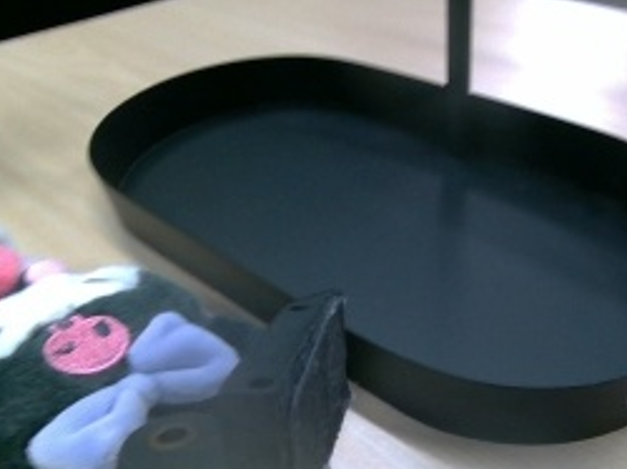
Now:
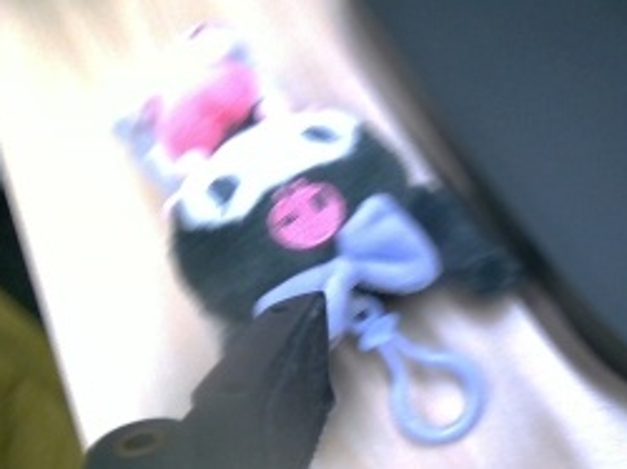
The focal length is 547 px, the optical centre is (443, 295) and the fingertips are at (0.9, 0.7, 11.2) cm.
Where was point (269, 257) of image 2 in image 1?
[46, 386]
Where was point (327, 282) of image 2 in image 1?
[121, 396]
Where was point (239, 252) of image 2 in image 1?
[7, 387]
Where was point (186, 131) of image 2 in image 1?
out of view
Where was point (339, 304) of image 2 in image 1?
[138, 419]
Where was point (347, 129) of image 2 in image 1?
[126, 273]
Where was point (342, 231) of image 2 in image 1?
[132, 349]
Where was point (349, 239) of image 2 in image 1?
[141, 353]
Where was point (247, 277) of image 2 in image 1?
[17, 414]
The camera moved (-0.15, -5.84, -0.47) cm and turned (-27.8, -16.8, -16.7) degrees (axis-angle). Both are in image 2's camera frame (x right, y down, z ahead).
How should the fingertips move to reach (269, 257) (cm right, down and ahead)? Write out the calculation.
Same point in image 1: (46, 386)
Lens distortion: small
Without the rotation = (46, 386) rotated by (27.8, 16.8, 16.7) degrees = (261, 31)
Parallax in y = 31 − 257 = -226 px
Pixels from centre = 31 − 295 = -264 px
Depth = (focal length × move down − pixels from centre × move ahead) / parallax = (547 × (-5.84) − (-264) × (-0.47)) / (-226) = (-3194.48 − 124.08) / (-226) = -3318.56 / (-226) = 14.7 cm
Right of the camera = (x − centre x) × depth / focal length = (269 − 443) × 14.7 / 547 = -4.7 cm
Down from the camera = (y − centre y) × depth / focal length = (257 − 295) × 14.7 / 547 = -1.0 cm
From the fingertips = (right, down, depth) − fingertips = (-4.7, -1.0, 14.7) − (0.9, 0.7, 11.2) = (-5.6, -1.7, 3.5) cm
Would the fingertips close on that exact spot? no
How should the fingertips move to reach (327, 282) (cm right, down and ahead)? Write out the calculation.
Same point in image 1: (121, 396)
Lens distortion: small
Without the rotation = (121, 396) rotated by (27.8, 16.8, 16.7) degrees = (321, 59)
Parallax in y = 59 − 282 = -223 px
Pixels from centre = 59 − 295 = -236 px
Depth = (focal length × move down − pixels from centre × move ahead) / parallax = (547 × (-5.84) − (-236) × (-0.47)) / (-223) = (-3194.48 − 110.92) / (-223) = -3305.4 / (-223) = 14.8 cm
Right of the camera = (x − centre x) × depth / focal length = (327 − 443) × 14.8 / 547 = -3.1 cm
Down from the camera = (y − centre y) × depth / focal length = (282 − 295) × 14.8 / 547 = -0.4 cm
From the fingertips = (right, down, depth) − fingertips = (-3.1, -0.4, 14.8) − (0.9, 0.7, 11.2) = (-4.0, -1.1, 3.6) cm
Would the fingertips close on that exact spot? no
